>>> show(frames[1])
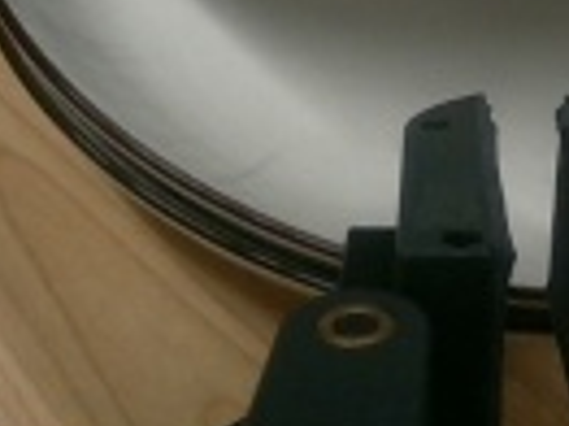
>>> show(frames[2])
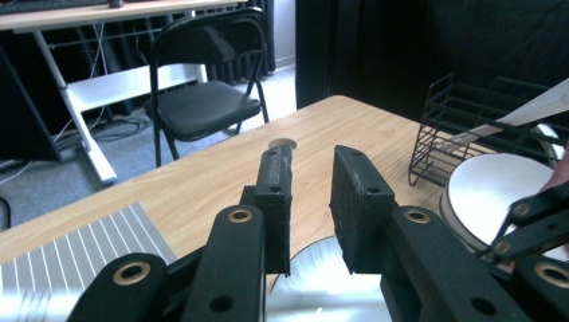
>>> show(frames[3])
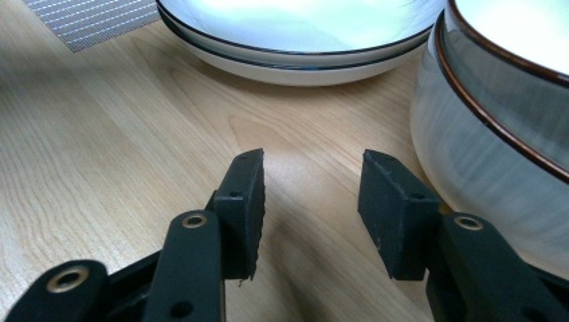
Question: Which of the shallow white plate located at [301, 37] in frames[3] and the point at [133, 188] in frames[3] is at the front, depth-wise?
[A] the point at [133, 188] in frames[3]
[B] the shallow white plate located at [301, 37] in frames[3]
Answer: A

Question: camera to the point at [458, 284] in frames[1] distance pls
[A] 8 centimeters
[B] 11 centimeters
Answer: A

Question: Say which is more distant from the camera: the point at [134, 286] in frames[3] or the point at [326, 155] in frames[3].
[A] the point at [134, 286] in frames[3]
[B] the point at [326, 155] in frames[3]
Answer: B

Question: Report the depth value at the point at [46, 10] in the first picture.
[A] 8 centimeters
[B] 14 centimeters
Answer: B

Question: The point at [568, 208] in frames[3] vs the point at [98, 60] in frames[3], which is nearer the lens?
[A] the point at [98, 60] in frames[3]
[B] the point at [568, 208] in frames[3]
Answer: B

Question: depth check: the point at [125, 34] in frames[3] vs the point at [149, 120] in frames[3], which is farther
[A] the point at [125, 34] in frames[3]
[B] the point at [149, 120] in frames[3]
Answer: A

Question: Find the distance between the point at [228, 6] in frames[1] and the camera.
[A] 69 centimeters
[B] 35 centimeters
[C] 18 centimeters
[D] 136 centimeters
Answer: C

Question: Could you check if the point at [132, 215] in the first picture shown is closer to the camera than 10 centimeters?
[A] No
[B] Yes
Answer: A

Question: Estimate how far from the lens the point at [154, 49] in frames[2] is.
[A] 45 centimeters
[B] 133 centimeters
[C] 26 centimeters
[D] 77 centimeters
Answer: D

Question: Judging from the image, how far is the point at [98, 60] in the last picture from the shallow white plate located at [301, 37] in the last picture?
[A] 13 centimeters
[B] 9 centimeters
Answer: A

